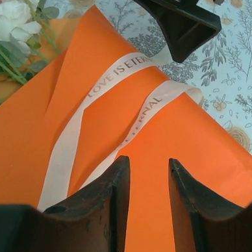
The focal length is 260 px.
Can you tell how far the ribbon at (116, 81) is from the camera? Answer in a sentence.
It's 0.281 metres away.
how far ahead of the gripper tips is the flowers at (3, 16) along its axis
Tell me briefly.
Close to 0.210 metres.
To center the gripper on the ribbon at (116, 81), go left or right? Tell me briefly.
Left, judging by the image.
